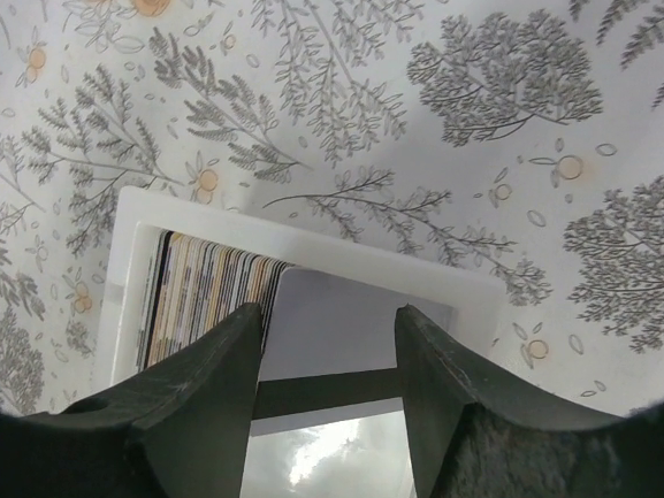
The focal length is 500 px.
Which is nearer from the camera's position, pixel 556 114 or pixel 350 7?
pixel 556 114

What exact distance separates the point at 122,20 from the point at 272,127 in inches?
4.29

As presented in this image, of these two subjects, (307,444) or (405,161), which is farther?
(307,444)

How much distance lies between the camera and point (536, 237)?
0.196 metres

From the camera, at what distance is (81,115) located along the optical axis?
27.7cm

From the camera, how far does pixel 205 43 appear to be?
0.245 m

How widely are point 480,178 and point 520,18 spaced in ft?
0.207

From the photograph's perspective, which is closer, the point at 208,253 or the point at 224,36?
the point at 208,253

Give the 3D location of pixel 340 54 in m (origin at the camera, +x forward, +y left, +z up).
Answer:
(0.221, -0.004, 0.086)

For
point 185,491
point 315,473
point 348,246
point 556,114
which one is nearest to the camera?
point 185,491

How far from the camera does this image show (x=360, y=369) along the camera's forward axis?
0.555 ft

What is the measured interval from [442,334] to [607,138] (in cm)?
12.1

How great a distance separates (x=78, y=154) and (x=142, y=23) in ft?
0.265

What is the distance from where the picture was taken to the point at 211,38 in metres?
0.244

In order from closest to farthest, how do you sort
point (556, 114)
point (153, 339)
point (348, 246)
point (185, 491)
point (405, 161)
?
point (185, 491), point (348, 246), point (153, 339), point (556, 114), point (405, 161)

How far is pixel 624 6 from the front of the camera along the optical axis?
0.180 meters

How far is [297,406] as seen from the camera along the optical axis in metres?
0.161

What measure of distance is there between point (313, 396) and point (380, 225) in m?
0.085

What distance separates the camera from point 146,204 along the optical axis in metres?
0.155

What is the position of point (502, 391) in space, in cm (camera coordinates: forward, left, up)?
(8.1, -2.8, -2.3)

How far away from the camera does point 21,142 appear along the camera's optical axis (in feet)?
0.970

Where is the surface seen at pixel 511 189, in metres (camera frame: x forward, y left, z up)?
(0.198, -0.071, 0.024)

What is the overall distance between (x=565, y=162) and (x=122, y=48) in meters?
0.226
